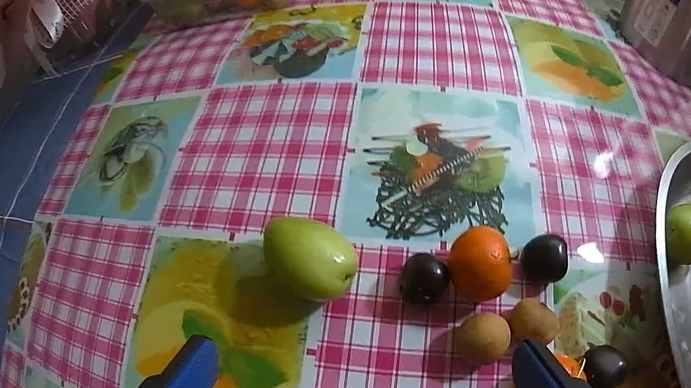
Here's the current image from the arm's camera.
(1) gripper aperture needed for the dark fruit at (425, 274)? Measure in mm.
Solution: Approx. 25 millimetres.
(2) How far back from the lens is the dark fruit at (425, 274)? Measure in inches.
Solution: Approx. 6.5 inches.
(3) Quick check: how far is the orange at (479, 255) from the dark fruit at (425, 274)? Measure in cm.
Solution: Approx. 2.7 centimetres.
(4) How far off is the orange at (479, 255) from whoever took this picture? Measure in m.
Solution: Approx. 0.156 metres.
